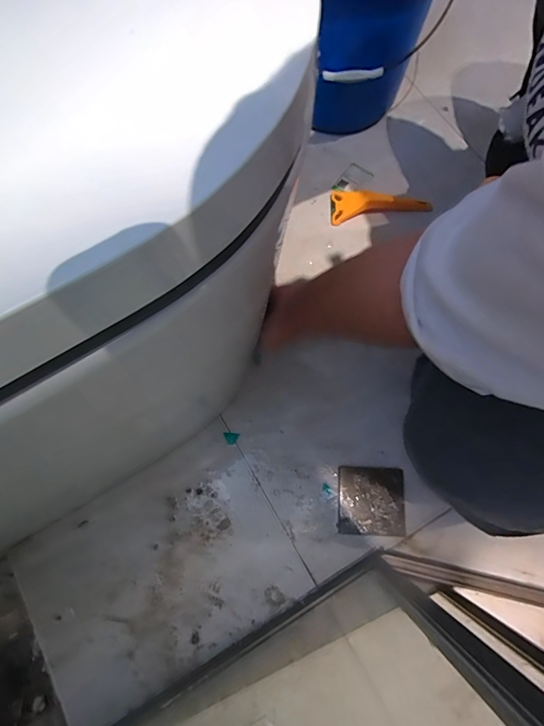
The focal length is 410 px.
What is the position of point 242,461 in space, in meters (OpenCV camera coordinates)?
(-0.043, 0.142, 0.589)

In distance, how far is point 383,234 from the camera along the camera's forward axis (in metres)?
0.69

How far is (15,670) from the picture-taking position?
1.875 ft

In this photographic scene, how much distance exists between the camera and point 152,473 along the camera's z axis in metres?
0.58

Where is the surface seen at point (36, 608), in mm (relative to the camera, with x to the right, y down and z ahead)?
(-320, 332, 555)

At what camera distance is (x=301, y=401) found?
61.7 centimetres

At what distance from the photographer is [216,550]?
0.56 meters

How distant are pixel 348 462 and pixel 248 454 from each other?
0.471 ft

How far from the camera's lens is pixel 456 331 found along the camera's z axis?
0.797 ft

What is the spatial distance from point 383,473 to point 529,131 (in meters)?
0.44

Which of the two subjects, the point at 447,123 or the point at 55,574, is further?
the point at 447,123

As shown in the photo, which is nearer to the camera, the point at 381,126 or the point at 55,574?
the point at 55,574

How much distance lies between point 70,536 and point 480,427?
552mm

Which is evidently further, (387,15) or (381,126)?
(381,126)

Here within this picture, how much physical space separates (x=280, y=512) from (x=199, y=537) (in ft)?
0.38

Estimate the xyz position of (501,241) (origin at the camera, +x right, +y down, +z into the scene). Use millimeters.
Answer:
(112, -59, 200)

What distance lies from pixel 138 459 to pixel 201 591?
19.6cm

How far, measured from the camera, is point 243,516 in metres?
0.57

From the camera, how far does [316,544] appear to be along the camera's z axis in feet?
1.83

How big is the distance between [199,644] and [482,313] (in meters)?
0.54

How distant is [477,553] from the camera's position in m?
0.56
